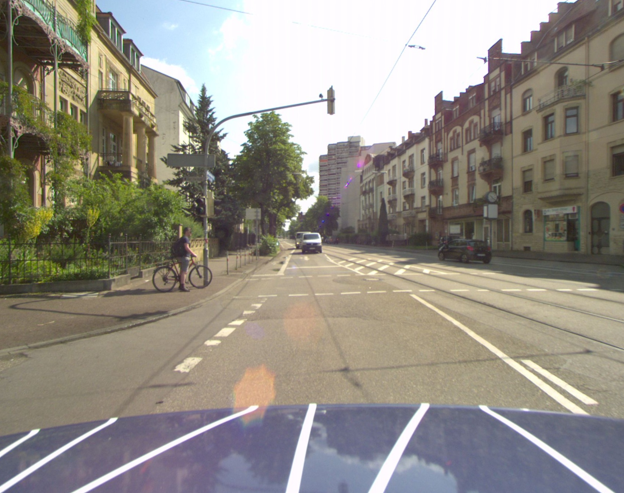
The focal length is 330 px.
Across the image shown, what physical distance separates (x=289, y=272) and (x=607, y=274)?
1377 cm

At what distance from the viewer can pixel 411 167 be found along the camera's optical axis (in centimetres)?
5094

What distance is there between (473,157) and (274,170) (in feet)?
75.5

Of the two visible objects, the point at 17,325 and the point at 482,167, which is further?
the point at 482,167

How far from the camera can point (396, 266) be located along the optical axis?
1681 cm

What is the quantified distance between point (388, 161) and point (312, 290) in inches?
2266

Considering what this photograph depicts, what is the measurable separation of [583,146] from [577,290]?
19.5 meters

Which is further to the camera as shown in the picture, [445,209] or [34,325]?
[445,209]

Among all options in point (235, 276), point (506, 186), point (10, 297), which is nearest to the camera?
point (10, 297)

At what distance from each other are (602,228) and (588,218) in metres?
0.96

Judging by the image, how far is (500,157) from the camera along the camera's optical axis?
31552 millimetres

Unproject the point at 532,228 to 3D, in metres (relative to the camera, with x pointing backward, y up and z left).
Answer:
(-28.35, 1.60, -18.96)

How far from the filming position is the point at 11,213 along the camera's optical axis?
10.4 meters

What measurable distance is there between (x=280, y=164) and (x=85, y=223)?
1611cm

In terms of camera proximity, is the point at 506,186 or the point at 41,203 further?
the point at 506,186

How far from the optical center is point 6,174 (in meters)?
10.5

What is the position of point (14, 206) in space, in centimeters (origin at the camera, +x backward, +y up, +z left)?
(-1055, 126, 941)

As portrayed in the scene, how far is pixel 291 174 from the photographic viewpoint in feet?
107

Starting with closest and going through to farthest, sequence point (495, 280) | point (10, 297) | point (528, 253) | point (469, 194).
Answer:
point (10, 297), point (495, 280), point (528, 253), point (469, 194)

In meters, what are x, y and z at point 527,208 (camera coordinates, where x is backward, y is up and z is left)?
(-28.63, 3.29, -18.64)

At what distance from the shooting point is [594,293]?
898 cm

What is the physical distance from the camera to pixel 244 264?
19628 millimetres

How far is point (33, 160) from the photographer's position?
14.3 meters
